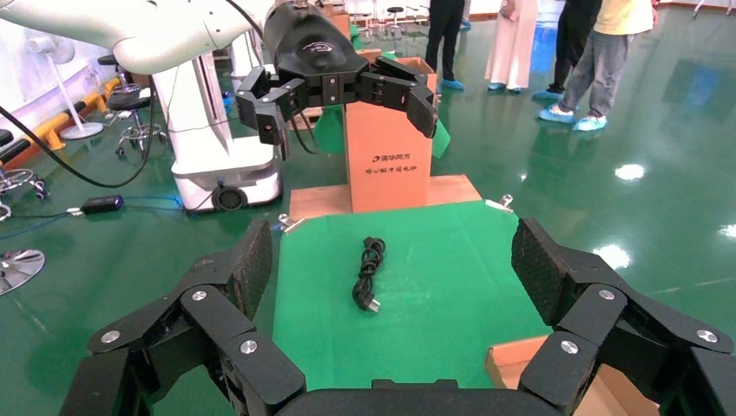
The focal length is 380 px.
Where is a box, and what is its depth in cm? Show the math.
Position in the image: (390, 149)
Edge pixels: (347, 158), (430, 153)
Size in the image = sqrt((430 - 347)**2 + (158 - 153)**2) = 83 px
Real size ~ 40.7 cm
Depth = focal length * real size / size in the image = 380 * 40.7 / 83 = 186.3 cm
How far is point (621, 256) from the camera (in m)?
1.90
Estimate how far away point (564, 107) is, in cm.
340.1
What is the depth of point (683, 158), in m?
2.71
